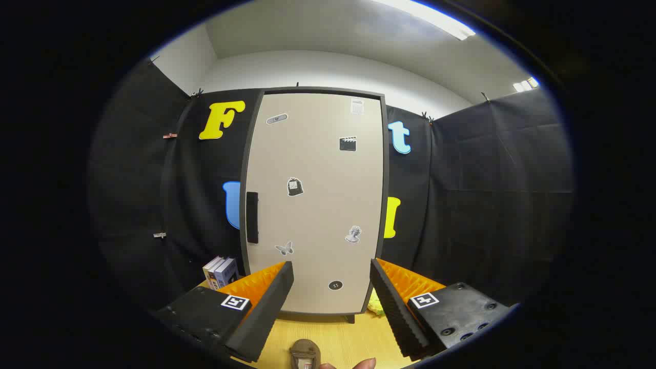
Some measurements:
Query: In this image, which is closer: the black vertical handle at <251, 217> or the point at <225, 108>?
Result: The black vertical handle at <251, 217> is the nearer one.
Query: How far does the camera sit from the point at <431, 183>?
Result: Somewhere near 114.1 centimetres.
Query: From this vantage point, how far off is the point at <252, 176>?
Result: Maybe 40.0 centimetres.
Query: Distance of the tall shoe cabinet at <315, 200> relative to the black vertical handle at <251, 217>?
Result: It comes to 17.3 centimetres.
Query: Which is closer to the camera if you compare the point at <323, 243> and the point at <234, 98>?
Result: The point at <323, 243> is nearer.
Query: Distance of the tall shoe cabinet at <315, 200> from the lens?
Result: The tall shoe cabinet at <315, 200> sits about 41.0 centimetres away.
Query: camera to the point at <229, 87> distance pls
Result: Estimated at 85.5 centimetres.
